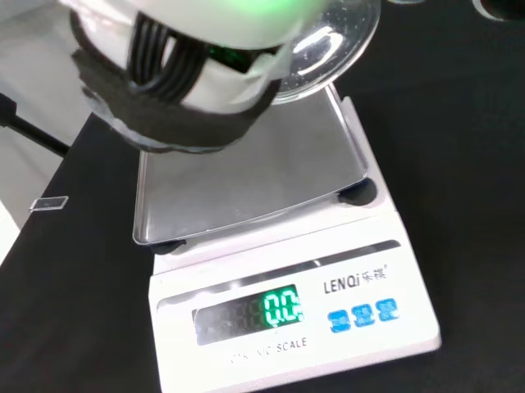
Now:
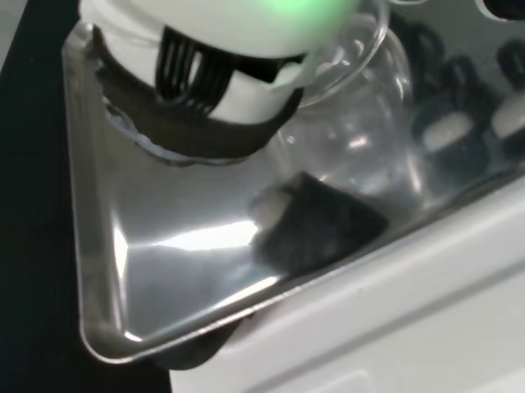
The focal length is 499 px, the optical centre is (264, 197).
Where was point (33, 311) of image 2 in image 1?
[91, 243]
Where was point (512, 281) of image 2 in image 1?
[263, 246]
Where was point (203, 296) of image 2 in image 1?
[173, 233]
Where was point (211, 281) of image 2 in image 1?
[176, 229]
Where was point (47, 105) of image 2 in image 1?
[117, 143]
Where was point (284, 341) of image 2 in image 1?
[194, 253]
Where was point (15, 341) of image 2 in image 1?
[79, 255]
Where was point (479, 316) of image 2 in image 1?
[250, 253]
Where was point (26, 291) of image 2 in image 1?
[89, 234]
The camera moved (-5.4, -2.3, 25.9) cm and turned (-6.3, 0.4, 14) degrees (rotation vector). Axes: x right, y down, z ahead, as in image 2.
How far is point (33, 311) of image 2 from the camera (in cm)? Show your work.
Same point in image 1: (91, 243)
Lens distortion: small
Without the rotation = (91, 243) rotated by (6.3, -0.4, -14) degrees = (98, 229)
Parallax in y = 229 − 311 = -82 px
Pixels from centre = 229 − 197 = 32 px
Depth = (focal length × move down − pixels from centre × move ahead) / parallax = (499 × (-2.3) − 32 × 25.9) / (-82) = (-1147.7 − 828.8) / (-82) = -1976.5 / (-82) = 24.1 cm
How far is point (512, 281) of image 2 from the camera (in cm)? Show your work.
Same point in image 1: (263, 246)
Lens distortion: small
Without the rotation = (263, 246) rotated by (6.3, -0.4, -14) degrees = (265, 191)
Parallax in x = 265 − 512 = -247 px
Pixels from centre = 265 − 264 = 1 px
Depth = (focal length × move right − pixels from centre × move ahead) / parallax = (499 × (-5.4) − 1 × 25.9) / (-247) = (-2694.6 − 25.9) / (-247) = -2720.5 / (-247) = 11.0 cm
